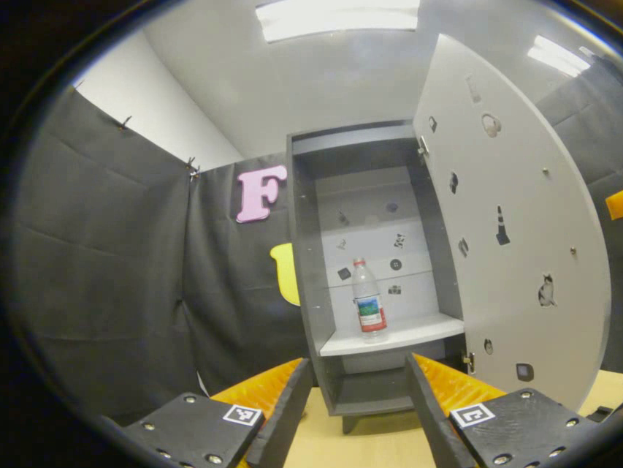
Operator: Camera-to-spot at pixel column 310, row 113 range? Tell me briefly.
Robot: About 249.9 cm from the camera.
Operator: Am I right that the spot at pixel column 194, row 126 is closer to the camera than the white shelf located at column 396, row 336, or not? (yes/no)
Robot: no
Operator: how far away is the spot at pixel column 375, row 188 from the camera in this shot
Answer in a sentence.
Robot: The spot at pixel column 375, row 188 sits about 93.9 cm away.
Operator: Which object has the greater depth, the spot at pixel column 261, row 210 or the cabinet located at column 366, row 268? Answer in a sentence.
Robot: The spot at pixel column 261, row 210 is deeper.
